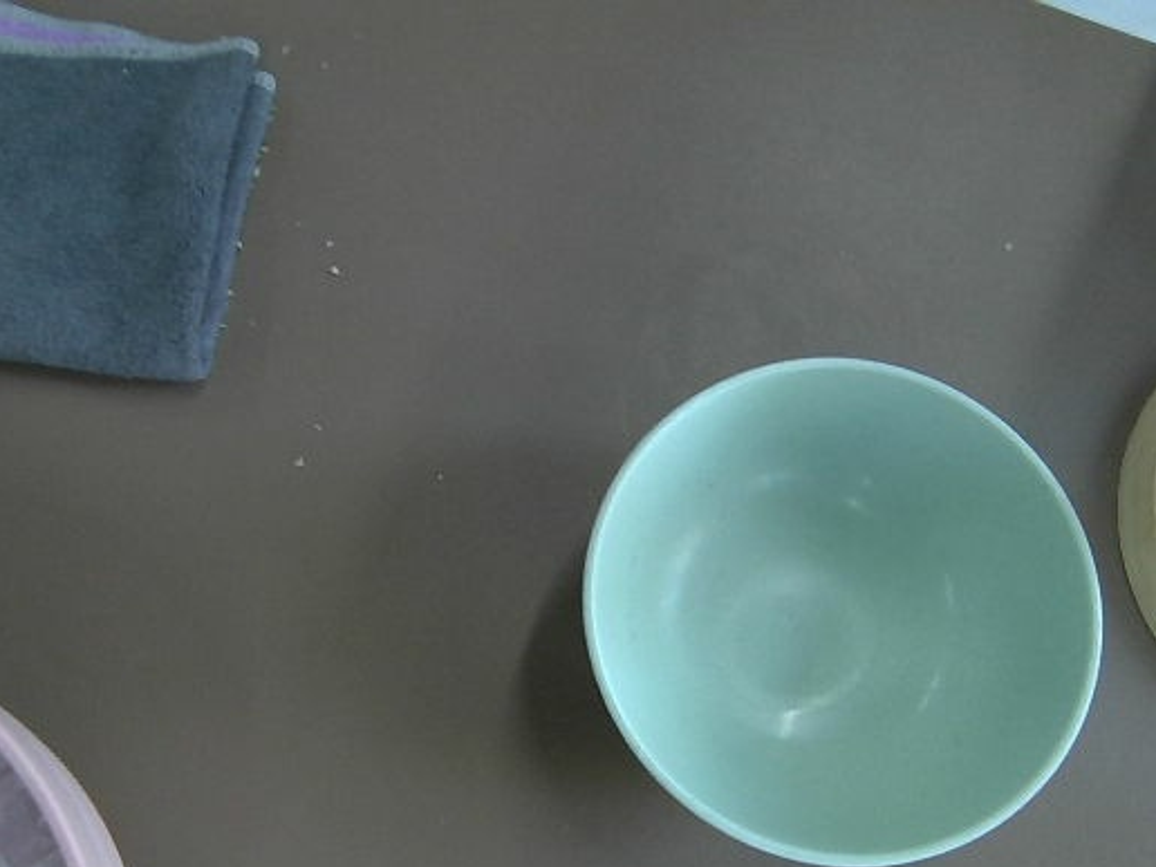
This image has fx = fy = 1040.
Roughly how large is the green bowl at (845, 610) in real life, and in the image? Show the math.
Real size ≈ 13.4 cm
Opposite edges: (585, 612), (1098, 612)
Apparent size = 1098 - 585 = 513 px
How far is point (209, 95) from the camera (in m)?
0.349
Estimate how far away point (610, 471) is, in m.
0.337
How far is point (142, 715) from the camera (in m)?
0.323
